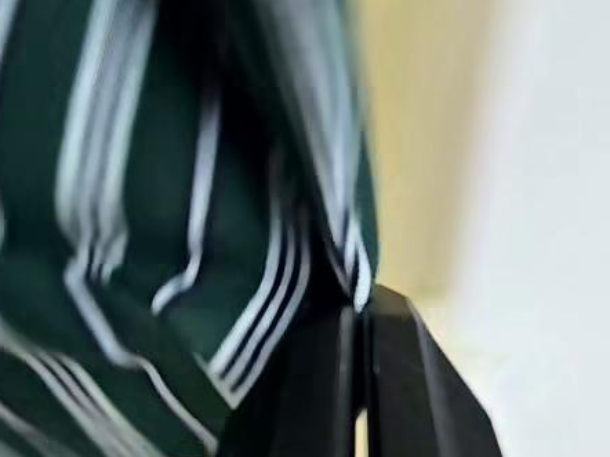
What's the range from the camera to the spot at column 420, row 407? (Unit: inches) Roughly is fine. Answer in JSON. Answer: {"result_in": 2}
Estimate the camera's range to the spot at column 227, row 452. (Unit: inches) Roughly is fine. Answer in JSON. Answer: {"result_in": 2}
What's the depth to the spot at column 400, row 300? (Unit: inches) Roughly is fine. Answer in JSON. Answer: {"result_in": 3}
Find out if the spot at column 469, row 396 is farther than 5 in from the camera
Answer in JSON. Answer: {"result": false}
